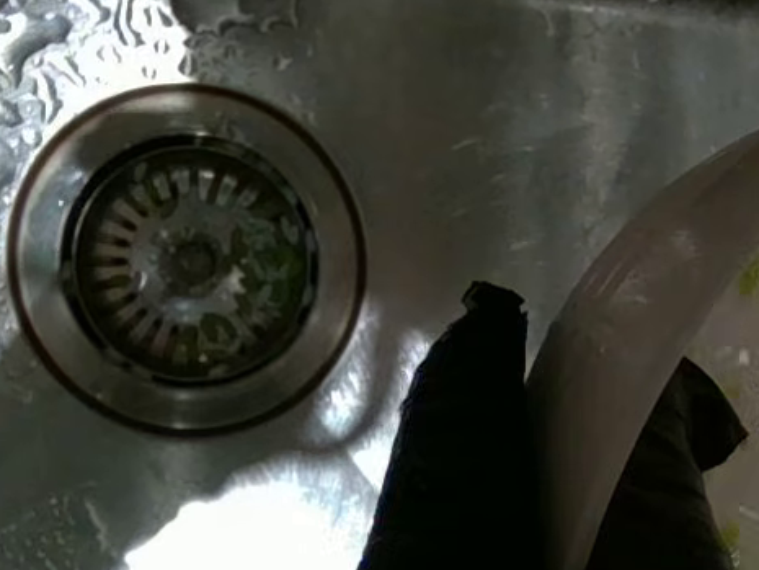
Q: Not the length, the width: how wide is the round drain at pixel (183, 221), in centimetres? A rough figure will do.
A: 11
Q: How far does the round drain at pixel (183, 221) lie from the point of view of this shot, in centimetres? A rough figure will do.
A: 35
